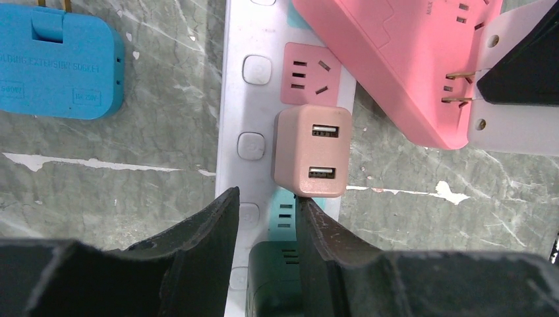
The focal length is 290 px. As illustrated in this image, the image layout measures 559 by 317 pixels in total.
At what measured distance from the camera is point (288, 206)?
0.566 ft

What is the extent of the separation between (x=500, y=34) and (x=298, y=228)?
12.8 cm

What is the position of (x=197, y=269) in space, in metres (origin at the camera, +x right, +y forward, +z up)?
(-0.021, 0.075, -0.029)

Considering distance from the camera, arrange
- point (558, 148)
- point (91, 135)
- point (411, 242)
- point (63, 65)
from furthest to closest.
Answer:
point (411, 242) > point (91, 135) > point (63, 65) > point (558, 148)

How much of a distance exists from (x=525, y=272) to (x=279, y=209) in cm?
14.3

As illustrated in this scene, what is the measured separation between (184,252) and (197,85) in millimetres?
136

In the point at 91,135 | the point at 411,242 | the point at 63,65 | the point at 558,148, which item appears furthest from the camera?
the point at 411,242

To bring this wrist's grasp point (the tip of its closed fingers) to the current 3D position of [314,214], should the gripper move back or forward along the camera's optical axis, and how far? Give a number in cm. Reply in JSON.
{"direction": "back", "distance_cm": 4.5}

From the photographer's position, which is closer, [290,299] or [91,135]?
[290,299]

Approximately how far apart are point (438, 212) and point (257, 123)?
0.558 ft

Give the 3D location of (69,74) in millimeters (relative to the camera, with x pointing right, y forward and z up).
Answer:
(-114, 153, 47)

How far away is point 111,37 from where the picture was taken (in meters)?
0.154

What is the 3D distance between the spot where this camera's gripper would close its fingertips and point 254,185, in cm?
1.9

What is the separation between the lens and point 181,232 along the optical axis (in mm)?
87

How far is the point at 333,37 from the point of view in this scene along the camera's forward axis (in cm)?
14.4

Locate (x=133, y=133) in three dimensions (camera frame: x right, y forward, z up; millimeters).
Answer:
(-92, 180, 17)

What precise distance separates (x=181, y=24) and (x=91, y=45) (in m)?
0.051

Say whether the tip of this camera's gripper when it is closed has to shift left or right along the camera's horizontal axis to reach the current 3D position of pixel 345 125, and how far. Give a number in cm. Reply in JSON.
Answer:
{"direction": "right", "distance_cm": 3.5}

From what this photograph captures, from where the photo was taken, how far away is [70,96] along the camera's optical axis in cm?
15.5

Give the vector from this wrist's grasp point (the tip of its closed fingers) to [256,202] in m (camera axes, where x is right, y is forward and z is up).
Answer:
(-0.007, 0.018, -0.007)

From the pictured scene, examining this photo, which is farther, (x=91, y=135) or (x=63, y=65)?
(x=91, y=135)

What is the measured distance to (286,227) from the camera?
0.573ft

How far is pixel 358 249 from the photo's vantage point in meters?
0.073

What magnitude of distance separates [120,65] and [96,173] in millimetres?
70

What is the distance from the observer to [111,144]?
179 millimetres

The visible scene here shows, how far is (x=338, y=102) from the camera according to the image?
0.549 ft

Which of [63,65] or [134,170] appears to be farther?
[134,170]
